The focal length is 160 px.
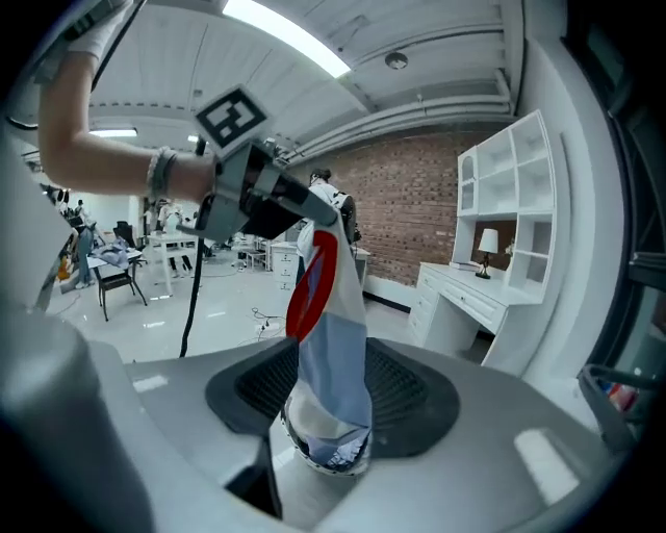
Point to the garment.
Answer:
[330,355]

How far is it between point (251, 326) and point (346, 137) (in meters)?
2.759

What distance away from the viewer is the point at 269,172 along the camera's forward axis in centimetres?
13.3

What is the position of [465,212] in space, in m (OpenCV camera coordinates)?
(1.208, -0.412, 1.153)

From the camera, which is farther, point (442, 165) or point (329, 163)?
point (329, 163)

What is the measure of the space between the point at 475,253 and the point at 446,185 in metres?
0.815

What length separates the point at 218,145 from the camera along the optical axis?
9.7cm

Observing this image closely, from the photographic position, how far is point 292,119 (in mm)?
2042

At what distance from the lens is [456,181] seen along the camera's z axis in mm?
1395

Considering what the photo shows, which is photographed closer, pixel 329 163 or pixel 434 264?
pixel 434 264

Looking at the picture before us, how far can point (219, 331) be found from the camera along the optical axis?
1.170 metres

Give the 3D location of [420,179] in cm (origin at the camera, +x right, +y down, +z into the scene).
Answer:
(107.4, -96.0, 165.9)

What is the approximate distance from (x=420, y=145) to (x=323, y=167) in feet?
5.663

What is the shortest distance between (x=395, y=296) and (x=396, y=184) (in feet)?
4.838

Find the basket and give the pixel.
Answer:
[325,455]

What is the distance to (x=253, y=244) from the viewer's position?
343.4cm

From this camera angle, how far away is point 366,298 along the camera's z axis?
2275 millimetres

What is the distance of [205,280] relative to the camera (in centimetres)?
220.0
